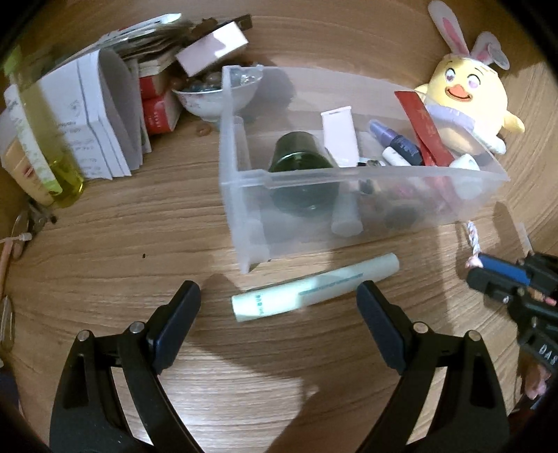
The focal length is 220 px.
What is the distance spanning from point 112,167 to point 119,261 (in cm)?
10.0

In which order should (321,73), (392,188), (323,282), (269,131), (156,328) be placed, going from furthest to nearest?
(269,131)
(321,73)
(323,282)
(392,188)
(156,328)

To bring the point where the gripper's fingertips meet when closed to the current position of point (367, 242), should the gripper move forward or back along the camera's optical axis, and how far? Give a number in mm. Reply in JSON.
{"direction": "forward", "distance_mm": 19}

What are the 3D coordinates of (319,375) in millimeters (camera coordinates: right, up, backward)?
(23, -84, -97)

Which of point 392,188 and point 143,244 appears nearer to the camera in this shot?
point 392,188

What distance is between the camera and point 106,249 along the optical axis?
12.9 cm

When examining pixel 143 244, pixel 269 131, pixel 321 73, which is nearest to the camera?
pixel 143 244

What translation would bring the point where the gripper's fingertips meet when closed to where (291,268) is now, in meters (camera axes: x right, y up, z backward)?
(0.008, 0.007, -0.005)

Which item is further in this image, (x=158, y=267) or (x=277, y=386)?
(x=158, y=267)

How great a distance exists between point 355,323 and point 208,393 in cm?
9.7

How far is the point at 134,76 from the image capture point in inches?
5.05

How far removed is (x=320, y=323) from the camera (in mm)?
115

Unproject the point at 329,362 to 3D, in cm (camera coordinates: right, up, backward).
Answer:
(2.9, -7.8, -10.1)

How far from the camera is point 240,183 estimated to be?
68mm

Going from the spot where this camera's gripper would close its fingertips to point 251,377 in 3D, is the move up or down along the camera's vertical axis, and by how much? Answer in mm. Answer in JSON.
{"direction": "down", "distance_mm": 48}

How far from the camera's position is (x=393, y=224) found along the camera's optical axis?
0.436ft

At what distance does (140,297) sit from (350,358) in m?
0.137

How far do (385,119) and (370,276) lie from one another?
220mm

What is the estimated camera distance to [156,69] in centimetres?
13.9

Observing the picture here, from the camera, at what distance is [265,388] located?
0.300 ft

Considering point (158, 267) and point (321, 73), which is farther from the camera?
point (321, 73)

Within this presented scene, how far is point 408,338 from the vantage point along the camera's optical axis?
0.062 meters

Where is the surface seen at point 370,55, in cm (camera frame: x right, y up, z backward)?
(14.4, 26.7, -23.5)

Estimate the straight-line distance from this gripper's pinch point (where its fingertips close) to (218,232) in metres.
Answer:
0.054

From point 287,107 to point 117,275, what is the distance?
220 mm

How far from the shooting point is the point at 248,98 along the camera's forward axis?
185 mm

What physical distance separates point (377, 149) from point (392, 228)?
0.126 m
